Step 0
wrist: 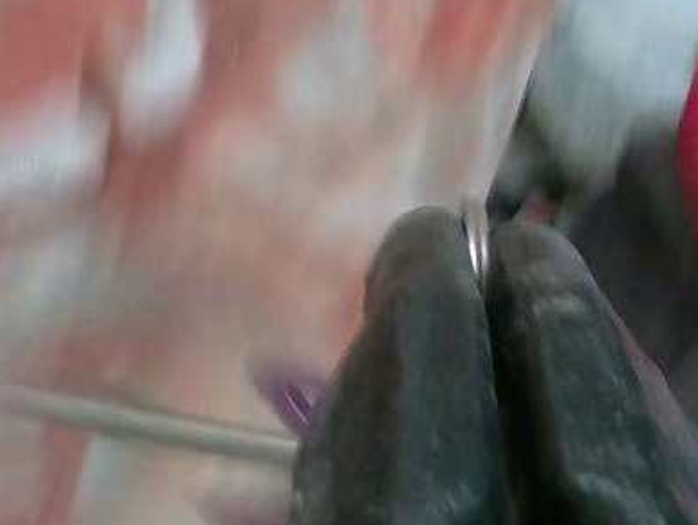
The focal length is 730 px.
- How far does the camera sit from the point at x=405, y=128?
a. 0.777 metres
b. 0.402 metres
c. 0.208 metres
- c. 0.208 metres
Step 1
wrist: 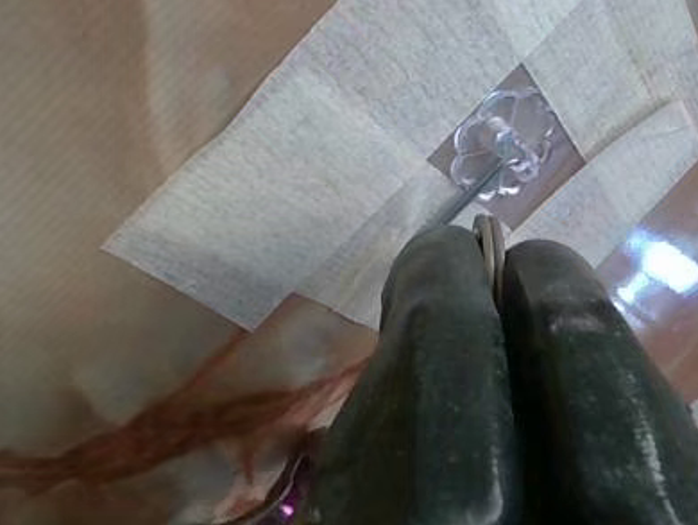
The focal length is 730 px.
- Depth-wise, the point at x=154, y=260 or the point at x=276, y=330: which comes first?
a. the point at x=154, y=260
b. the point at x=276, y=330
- a. the point at x=154, y=260
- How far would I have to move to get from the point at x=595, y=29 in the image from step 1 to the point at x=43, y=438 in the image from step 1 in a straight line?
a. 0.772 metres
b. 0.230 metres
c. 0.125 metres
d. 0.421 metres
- c. 0.125 metres
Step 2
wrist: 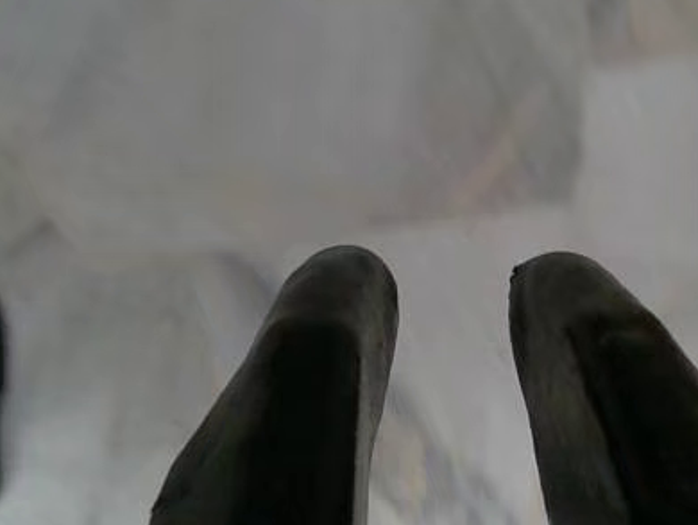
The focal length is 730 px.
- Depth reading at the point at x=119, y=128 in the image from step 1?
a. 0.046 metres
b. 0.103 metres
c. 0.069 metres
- b. 0.103 metres
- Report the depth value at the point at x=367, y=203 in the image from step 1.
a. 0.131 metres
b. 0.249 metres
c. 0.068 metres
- a. 0.131 metres
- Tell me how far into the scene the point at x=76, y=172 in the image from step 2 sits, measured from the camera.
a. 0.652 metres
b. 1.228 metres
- a. 0.652 metres
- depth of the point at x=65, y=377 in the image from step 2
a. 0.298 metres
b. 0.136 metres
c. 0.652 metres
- c. 0.652 metres
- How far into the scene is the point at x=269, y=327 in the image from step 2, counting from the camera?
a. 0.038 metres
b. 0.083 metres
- b. 0.083 metres
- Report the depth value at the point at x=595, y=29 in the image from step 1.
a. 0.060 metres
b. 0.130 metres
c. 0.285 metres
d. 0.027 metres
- b. 0.130 metres
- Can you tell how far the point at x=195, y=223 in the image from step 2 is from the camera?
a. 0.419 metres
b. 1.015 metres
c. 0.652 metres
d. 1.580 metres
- c. 0.652 metres
